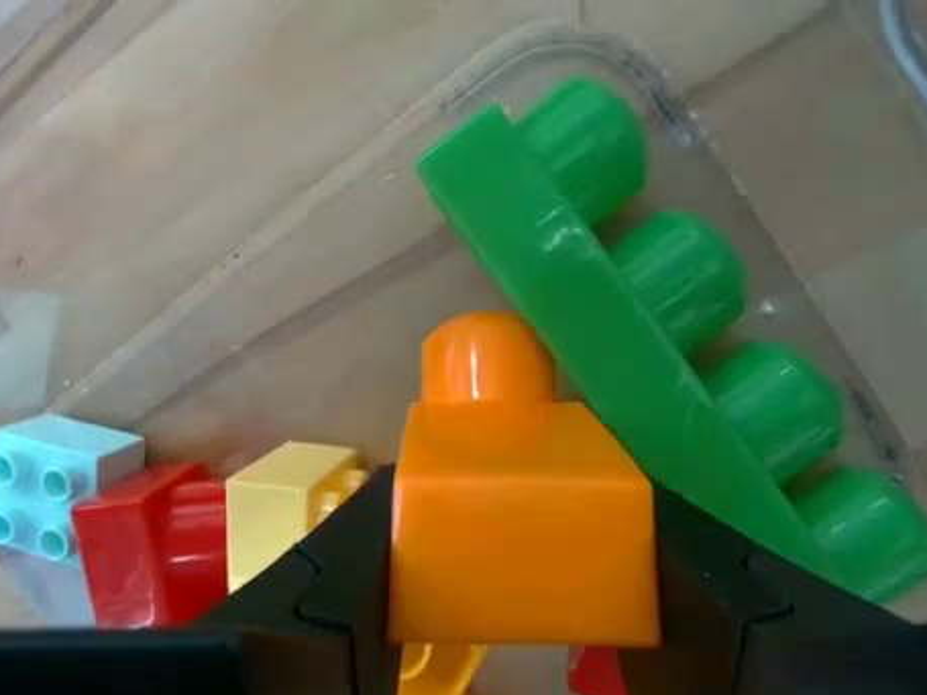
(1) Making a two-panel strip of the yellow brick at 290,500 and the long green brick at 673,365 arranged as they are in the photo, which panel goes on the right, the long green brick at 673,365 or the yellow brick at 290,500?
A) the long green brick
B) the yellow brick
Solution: A
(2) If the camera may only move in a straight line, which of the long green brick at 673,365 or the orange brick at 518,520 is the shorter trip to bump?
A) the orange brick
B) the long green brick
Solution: A
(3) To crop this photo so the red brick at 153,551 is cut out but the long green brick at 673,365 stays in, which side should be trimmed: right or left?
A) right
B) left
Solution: B
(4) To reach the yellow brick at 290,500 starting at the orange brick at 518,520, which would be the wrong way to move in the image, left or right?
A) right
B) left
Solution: A
